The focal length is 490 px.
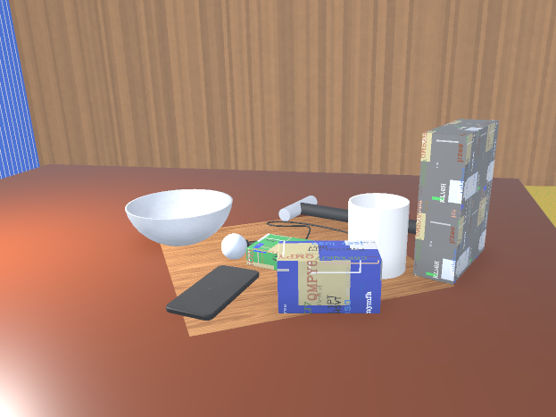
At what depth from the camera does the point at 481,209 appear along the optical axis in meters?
0.767

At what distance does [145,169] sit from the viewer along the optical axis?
1512mm

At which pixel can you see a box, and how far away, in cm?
[453,197], 67.4 cm

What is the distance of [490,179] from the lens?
2.568ft

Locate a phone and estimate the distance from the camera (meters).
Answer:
(212, 293), 0.680 meters

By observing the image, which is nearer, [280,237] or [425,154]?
[425,154]

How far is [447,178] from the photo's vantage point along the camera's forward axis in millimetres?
673

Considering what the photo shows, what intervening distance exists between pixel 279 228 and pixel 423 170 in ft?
1.132

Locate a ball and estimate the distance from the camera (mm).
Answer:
[234,246], 790 mm

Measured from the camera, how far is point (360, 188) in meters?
1.221

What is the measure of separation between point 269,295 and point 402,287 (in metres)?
0.188

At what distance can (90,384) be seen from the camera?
1.654ft

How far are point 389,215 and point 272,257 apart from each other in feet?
0.619

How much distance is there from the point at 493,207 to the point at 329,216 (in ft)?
1.157

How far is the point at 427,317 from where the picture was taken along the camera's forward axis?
0.621 meters

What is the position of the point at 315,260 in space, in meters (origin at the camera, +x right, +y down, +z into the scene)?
(0.047, 0.065, 0.616)

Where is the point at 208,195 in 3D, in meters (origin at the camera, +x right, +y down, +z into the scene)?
(-0.138, -0.025, 0.980)

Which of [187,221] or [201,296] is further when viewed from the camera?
[187,221]

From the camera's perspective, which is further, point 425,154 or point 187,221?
point 187,221

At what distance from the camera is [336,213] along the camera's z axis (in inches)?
38.39
